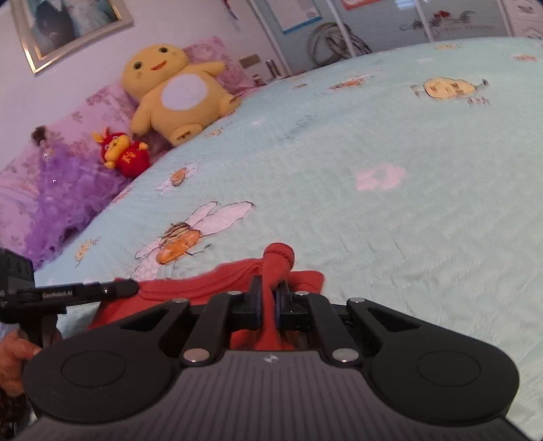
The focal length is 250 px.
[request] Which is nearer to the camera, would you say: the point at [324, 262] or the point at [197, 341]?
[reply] The point at [197, 341], it seems.
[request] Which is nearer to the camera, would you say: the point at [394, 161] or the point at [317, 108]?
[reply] The point at [394, 161], it seems.
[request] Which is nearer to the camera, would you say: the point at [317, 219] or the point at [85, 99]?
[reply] The point at [317, 219], it seems.
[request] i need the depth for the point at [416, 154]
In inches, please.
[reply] 7.9 inches, roughly.
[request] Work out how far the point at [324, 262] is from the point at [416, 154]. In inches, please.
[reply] Straight line: 5.4 inches.
